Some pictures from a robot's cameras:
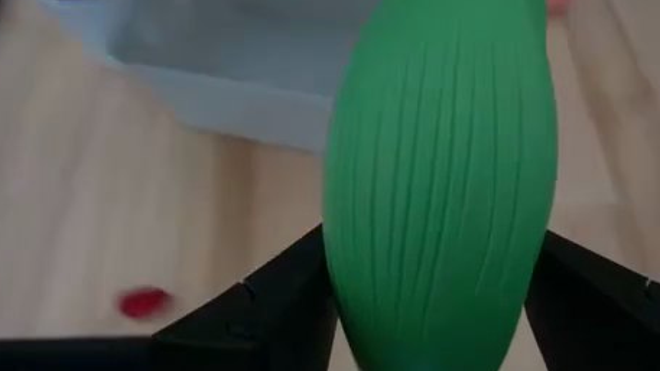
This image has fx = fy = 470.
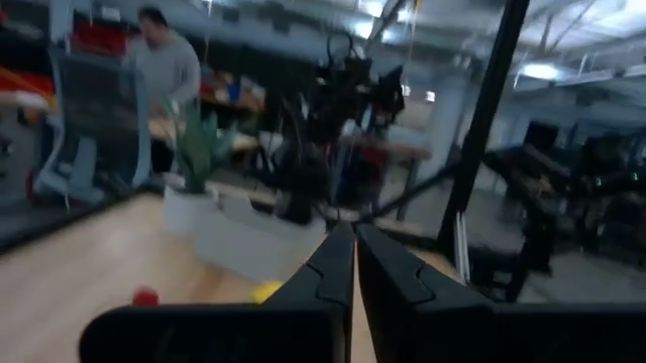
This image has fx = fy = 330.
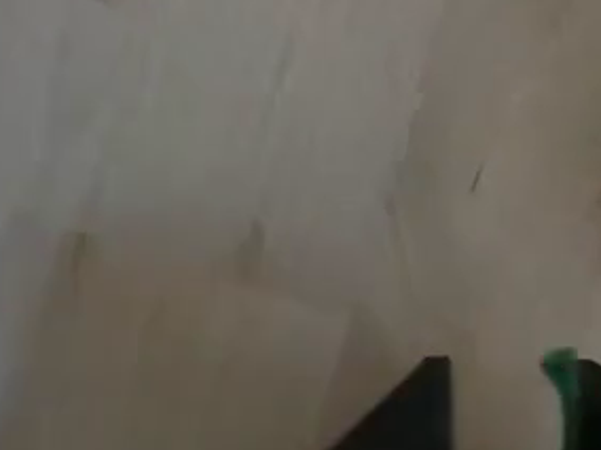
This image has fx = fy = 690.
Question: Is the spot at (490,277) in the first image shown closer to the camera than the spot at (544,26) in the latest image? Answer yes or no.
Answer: Yes.

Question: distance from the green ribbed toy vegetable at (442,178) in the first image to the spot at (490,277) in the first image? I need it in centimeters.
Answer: 1.8 cm.

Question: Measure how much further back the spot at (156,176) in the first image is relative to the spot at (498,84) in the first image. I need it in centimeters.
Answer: 30.0 cm.

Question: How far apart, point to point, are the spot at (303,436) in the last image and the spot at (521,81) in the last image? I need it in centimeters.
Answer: 7.8 cm.

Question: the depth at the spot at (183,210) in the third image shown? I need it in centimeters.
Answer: 11.6 cm.

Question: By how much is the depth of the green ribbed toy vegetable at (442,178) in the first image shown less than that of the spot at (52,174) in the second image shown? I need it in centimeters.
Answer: 156.2 cm.

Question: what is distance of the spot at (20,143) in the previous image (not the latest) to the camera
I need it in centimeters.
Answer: 278.6 cm.

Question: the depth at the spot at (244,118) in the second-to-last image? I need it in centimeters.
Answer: 484.1 cm.

